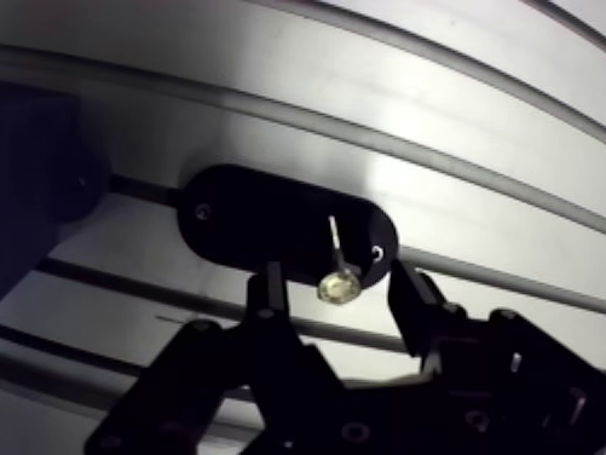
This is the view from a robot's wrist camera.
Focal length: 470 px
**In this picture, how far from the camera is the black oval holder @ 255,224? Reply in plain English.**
Around 204 millimetres.

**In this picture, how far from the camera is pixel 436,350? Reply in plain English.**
Around 117 millimetres.

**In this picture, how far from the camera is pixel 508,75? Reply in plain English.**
Around 212 millimetres.

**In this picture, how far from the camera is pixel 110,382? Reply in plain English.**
Around 235 millimetres.

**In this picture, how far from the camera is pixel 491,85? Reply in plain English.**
Around 212 millimetres.

